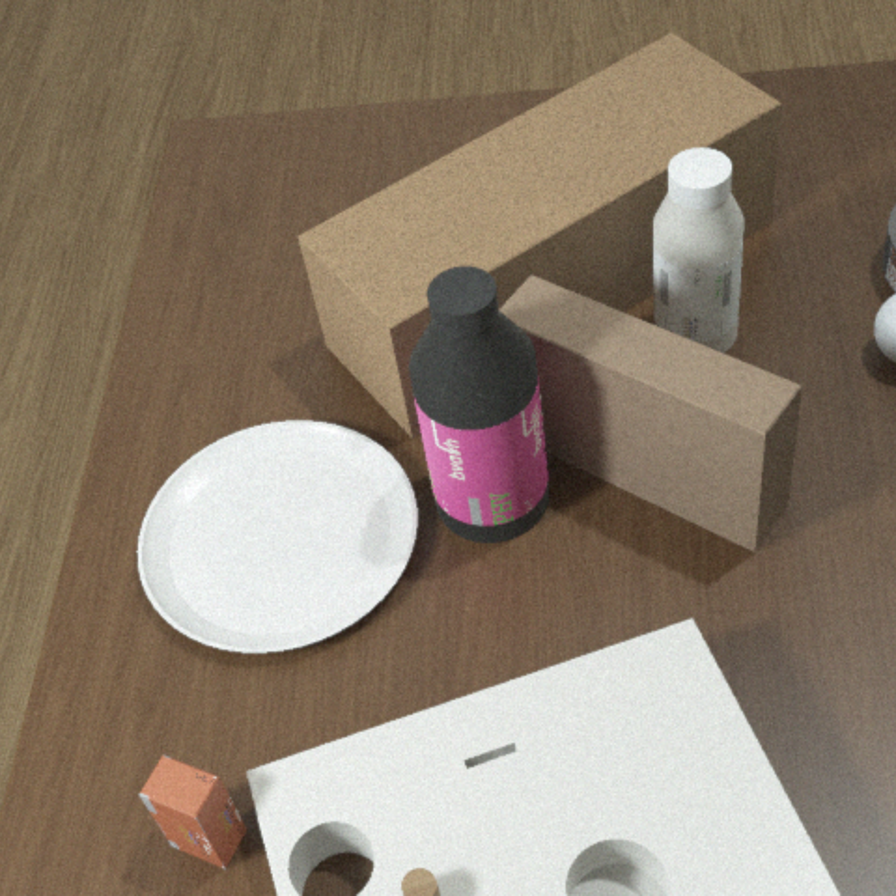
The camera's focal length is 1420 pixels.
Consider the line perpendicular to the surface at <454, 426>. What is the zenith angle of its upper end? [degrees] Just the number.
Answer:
90
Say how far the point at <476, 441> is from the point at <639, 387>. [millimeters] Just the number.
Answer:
78
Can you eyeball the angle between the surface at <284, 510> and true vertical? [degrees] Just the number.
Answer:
90
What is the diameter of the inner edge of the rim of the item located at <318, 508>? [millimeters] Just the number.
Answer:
139
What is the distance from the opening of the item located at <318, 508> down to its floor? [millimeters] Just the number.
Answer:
8
